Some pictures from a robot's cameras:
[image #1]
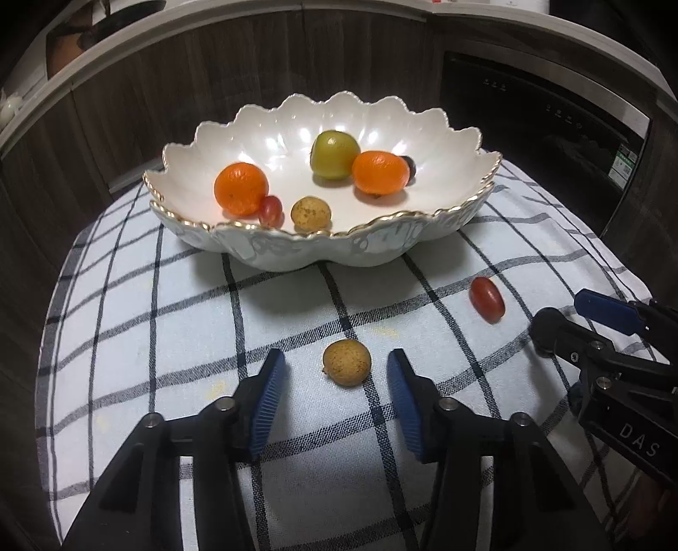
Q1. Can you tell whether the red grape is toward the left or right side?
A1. right

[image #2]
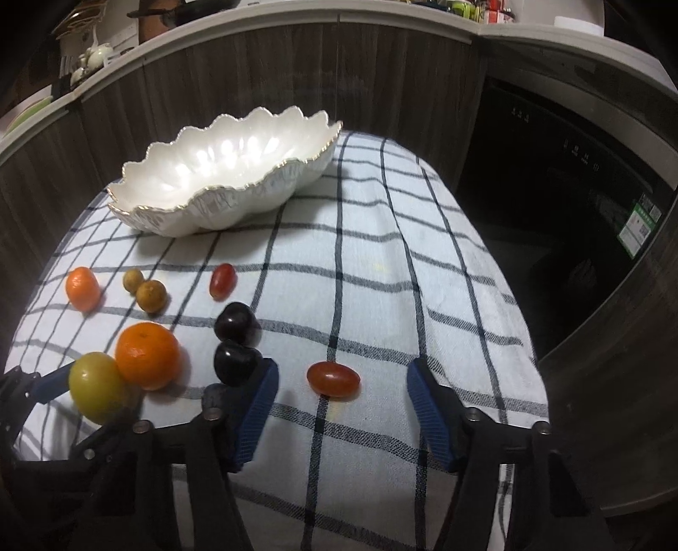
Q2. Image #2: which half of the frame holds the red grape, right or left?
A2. left

